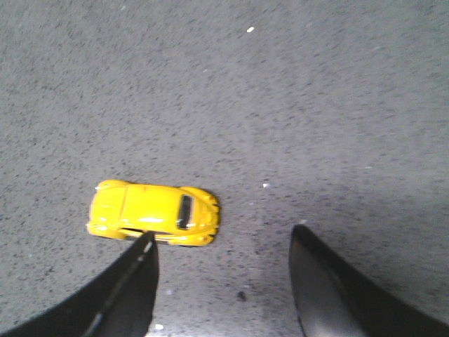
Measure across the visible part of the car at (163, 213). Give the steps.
Actual span ~ 10.2 cm
Opposite edges: (91, 207), (218, 219)
Span in the image = sqrt((218 - 91)**2 + (219 - 207)**2) = 128 px
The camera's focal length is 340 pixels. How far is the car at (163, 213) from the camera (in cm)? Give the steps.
Depth = focal length * actual span / span in the image = 340 * 10.2 / 128 = 27.1 cm
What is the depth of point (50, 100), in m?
0.35
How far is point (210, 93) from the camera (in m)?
0.33
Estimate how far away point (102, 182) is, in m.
0.29
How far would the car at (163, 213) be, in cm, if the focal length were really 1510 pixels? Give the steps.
Depth = focal length * actual span / span in the image = 1510 * 10.2 / 128 = 120.3 cm
